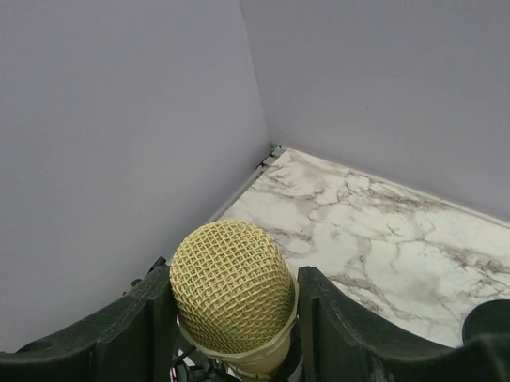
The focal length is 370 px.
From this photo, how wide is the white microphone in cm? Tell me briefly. Something like 4.9 centimeters.
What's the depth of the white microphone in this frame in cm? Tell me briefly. I'd say 12.1 centimeters.
